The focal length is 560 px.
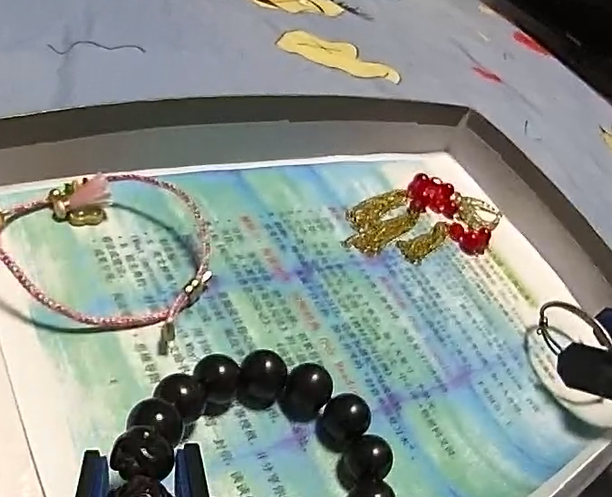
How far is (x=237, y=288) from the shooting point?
0.195 m

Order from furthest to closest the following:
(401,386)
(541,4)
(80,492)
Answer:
1. (541,4)
2. (401,386)
3. (80,492)

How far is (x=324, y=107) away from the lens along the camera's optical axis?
264 mm

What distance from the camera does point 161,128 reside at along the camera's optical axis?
8.54 inches

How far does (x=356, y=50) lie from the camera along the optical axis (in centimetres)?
44.5

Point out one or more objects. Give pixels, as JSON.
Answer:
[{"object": "black bead bracelet", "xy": [325, 421]}, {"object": "pink cord bracelet", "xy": [99, 267]}, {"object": "silver wire bangle", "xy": [563, 330]}]

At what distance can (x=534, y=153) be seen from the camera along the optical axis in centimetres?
43.2

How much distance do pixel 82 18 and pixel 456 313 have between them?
0.954 ft

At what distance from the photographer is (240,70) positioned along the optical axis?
0.333 metres

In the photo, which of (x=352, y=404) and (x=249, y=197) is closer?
(x=352, y=404)

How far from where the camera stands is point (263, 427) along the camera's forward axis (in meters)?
0.158

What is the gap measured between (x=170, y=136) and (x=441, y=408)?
148mm

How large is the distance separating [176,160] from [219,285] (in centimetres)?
6.6

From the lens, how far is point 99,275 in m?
0.177

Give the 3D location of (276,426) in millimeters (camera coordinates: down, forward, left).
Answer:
(52, 160, 7)

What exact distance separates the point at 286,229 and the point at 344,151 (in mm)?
78

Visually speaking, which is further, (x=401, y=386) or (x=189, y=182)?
(x=189, y=182)

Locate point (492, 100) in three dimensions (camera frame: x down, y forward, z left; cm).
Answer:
(-13.9, 49.4, -18.1)
